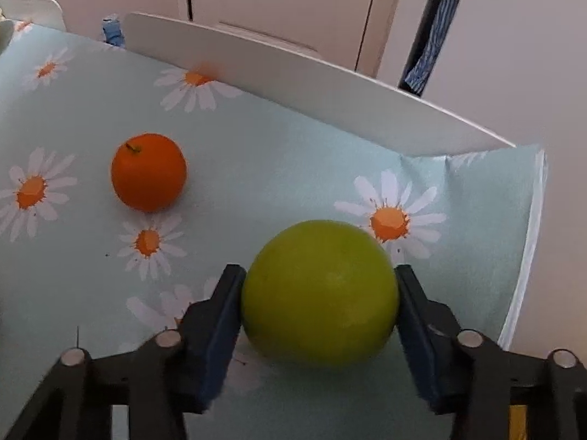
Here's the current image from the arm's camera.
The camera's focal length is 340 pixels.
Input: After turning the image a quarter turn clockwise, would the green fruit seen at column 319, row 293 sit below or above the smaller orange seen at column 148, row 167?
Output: below
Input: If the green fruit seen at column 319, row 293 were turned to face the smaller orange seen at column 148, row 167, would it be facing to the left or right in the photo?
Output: left
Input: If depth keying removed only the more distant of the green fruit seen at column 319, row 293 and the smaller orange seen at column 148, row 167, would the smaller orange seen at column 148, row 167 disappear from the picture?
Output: yes
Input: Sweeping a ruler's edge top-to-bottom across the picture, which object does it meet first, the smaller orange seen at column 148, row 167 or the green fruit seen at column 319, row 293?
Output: the smaller orange
